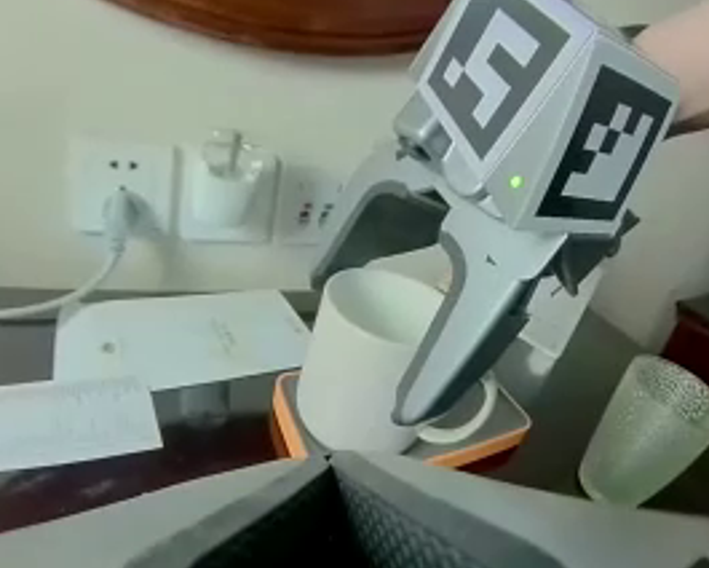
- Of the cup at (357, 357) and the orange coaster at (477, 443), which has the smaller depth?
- the cup
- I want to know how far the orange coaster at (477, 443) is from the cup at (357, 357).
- 132 mm
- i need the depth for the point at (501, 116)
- 123 mm
